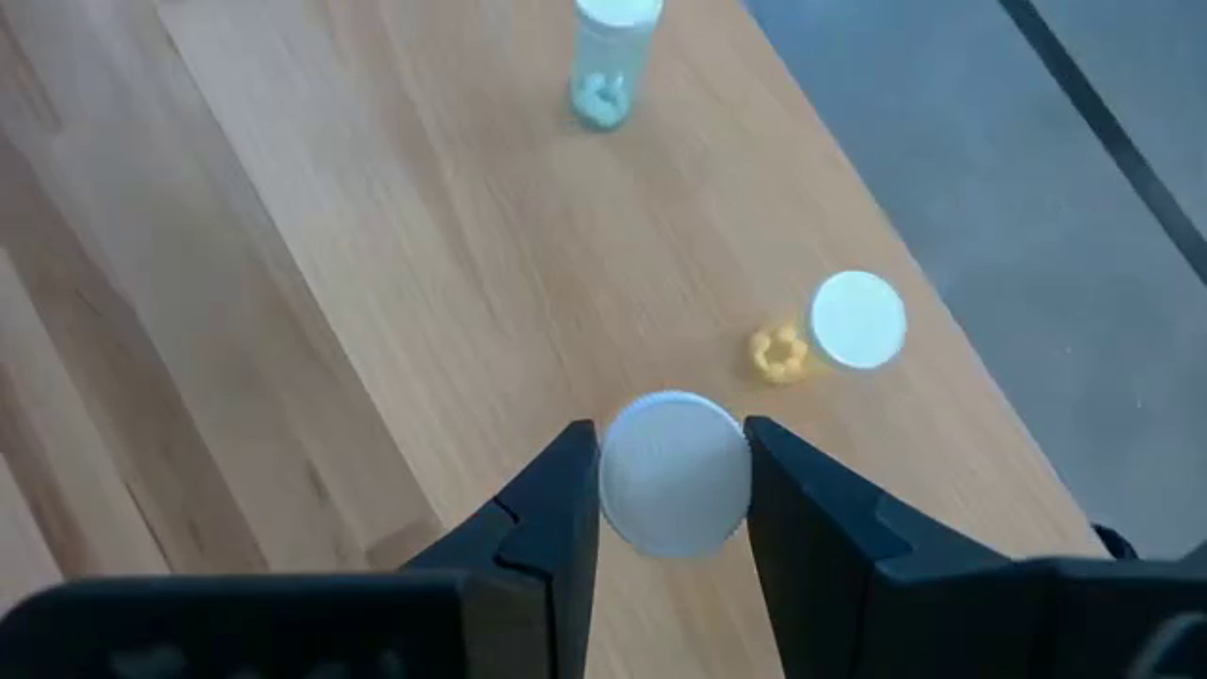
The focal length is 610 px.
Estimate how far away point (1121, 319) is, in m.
1.345
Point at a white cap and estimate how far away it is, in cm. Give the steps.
Pixel: (676, 449)
Edge pixels: (675, 391), (675, 555)
Apparent span = 555 - 391 = 164 px
Actual span ≈ 2.6 cm
Distance = focal length · actual span / apparent span = 610 · 2.6 / 164 = 9.7 cm
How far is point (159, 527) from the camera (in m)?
0.321
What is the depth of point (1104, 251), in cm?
136.9
